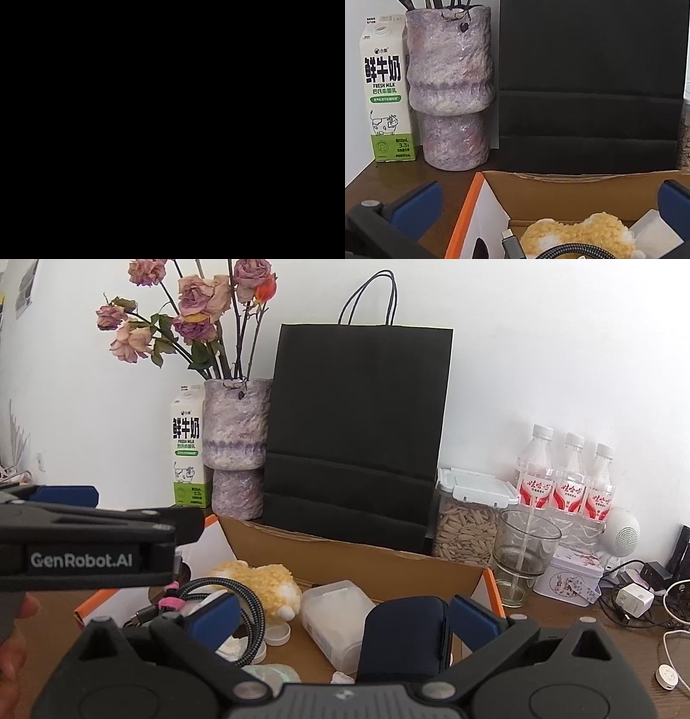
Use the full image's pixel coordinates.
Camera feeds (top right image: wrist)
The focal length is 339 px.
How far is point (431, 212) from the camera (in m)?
0.122
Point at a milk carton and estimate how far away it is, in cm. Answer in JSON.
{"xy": [386, 90], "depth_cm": 47.4}
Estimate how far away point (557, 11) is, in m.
0.428
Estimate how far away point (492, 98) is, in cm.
49.1
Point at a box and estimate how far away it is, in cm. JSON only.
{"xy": [613, 181], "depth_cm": 35.2}
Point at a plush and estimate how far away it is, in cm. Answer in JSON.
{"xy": [580, 238], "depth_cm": 25.9}
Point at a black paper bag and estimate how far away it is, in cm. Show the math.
Location: (594, 59)
Endpoints: (500, 27), (688, 31)
Apparent size = √((688 − 500)² + (31 − 27)²) = 188 px
Physical size ≈ 24.6 cm
Depth = focal length × physical size ÷ apparent size = 339 × 24.6 ÷ 188 = 44.4 cm
